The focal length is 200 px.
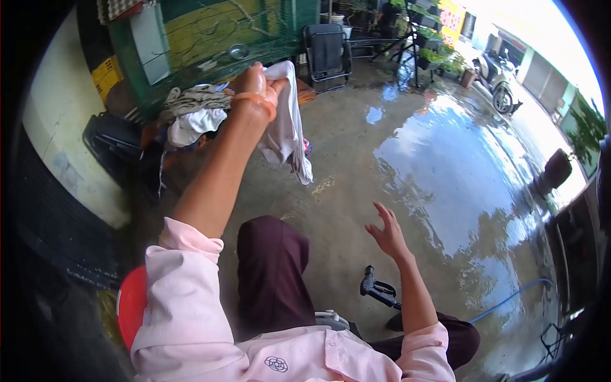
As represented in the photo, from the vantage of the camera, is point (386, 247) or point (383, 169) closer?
point (386, 247)

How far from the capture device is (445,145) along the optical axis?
134.2 cm

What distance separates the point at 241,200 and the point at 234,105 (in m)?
0.811

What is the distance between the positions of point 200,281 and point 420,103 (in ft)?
7.210

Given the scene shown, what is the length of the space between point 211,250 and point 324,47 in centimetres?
161.3

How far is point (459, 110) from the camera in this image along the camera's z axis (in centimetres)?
164.1

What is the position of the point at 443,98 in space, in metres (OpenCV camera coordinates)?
(1.504, -1.035, 1.773)

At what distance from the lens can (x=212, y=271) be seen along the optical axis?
21.1cm

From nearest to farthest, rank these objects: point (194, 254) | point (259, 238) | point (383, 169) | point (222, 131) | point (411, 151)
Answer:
point (194, 254), point (222, 131), point (259, 238), point (383, 169), point (411, 151)

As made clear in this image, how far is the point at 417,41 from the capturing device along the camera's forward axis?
141.8 cm

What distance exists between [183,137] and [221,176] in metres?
0.562

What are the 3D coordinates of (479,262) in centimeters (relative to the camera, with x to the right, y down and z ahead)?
(103.0, 47.7, 83.4)

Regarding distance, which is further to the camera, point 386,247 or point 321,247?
point 321,247

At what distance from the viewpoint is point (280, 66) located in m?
0.283

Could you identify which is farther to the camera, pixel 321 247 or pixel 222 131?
pixel 321 247

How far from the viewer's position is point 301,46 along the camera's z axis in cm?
127.0

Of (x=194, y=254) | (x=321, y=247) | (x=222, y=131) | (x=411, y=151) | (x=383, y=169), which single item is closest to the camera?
(x=194, y=254)

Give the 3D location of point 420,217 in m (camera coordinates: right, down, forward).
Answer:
(0.586, 0.170, 0.975)

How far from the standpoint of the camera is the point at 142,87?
1056mm

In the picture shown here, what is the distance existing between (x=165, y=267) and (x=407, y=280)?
1.405 feet

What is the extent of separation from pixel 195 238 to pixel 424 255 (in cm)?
95.1

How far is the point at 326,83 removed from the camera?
1.618 meters

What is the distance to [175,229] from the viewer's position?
0.193 meters
